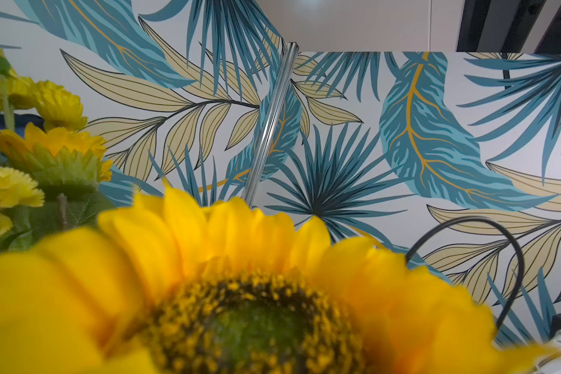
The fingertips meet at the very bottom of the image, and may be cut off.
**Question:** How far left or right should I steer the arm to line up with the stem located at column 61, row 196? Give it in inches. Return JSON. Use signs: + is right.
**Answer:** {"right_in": -7}

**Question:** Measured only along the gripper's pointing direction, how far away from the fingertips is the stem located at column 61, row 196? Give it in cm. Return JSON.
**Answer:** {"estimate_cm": 14}

